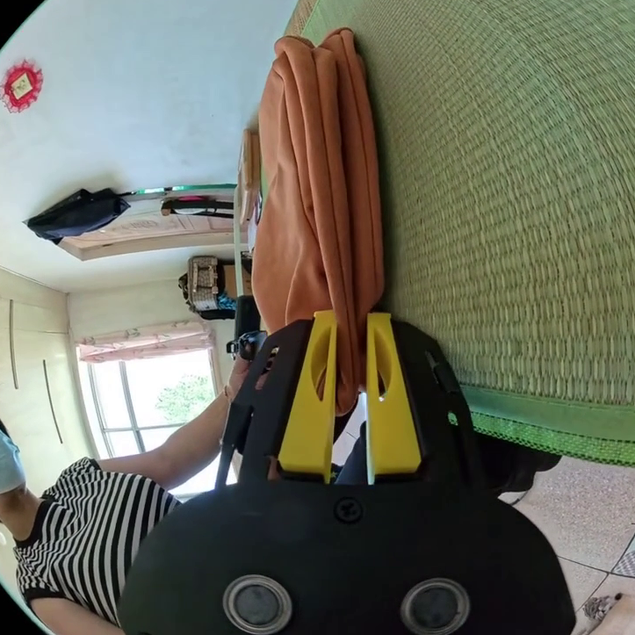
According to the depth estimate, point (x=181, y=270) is two thousand six hundred twenty-seven millimetres from the camera.
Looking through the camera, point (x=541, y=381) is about sixty-seven millimetres away.
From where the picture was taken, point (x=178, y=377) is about two thousand eight hundred sixty-one millimetres away.
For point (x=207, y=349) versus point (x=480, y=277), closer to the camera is point (x=480, y=277).
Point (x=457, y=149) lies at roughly ninety-seven millimetres from the camera.
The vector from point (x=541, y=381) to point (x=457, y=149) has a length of one hundred seventeen millimetres.
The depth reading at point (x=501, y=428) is eighty-four millimetres.
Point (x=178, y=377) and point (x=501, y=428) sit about three thousand four hundred fourteen millimetres from each other.
